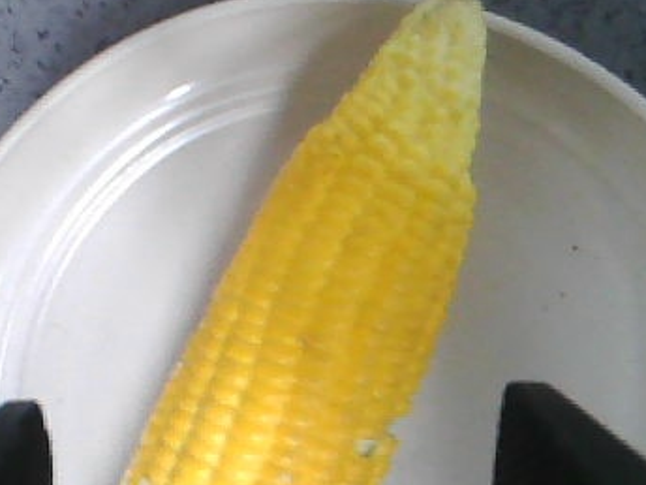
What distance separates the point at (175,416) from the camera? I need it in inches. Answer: Around 7 in.
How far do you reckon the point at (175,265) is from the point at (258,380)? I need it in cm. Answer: Close to 6 cm.
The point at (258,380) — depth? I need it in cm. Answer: Around 17 cm.
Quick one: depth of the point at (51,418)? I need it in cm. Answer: Roughly 23 cm.
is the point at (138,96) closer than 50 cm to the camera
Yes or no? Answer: yes
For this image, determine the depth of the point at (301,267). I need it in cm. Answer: The point at (301,267) sits about 17 cm away.
